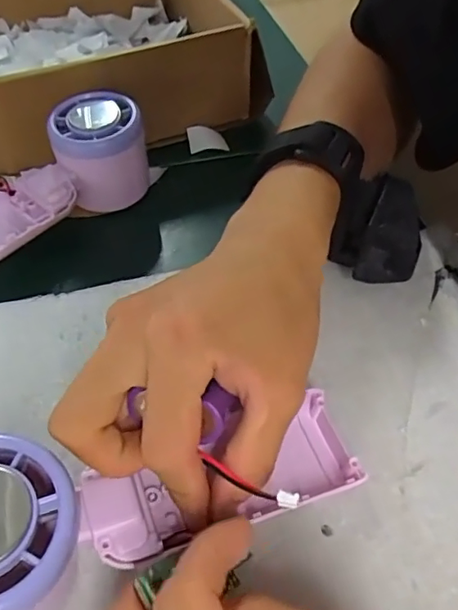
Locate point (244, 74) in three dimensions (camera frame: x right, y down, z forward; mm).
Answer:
(10, -161, 369)

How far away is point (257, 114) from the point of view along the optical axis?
399 millimetres

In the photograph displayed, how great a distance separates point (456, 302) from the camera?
0.29 meters

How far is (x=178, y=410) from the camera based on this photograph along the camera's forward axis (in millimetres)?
180

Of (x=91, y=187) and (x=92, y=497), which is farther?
(x=91, y=187)

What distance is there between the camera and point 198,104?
374mm

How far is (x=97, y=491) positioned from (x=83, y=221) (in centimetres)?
19.1

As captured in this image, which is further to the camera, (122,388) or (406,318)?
(406,318)

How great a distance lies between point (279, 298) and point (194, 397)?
0.05m

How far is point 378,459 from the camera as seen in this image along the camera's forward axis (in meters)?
0.23

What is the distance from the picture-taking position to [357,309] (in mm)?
286

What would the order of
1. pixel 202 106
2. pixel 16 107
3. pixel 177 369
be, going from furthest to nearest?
pixel 202 106 → pixel 16 107 → pixel 177 369

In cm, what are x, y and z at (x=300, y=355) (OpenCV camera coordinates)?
(2.7, 1.9, 20.7)

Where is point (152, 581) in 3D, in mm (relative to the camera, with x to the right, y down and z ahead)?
(-24, 86, 172)

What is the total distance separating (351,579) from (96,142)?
24.7 centimetres

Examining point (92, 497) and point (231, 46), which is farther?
point (231, 46)

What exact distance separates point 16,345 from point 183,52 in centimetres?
21.3

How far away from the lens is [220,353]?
0.18 m

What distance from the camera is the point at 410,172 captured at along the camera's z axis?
1.193ft

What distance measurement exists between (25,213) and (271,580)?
23.2cm

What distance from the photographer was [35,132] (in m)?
0.34

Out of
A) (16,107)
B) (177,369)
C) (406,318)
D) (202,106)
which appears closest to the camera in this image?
(177,369)

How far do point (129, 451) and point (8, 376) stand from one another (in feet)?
0.31
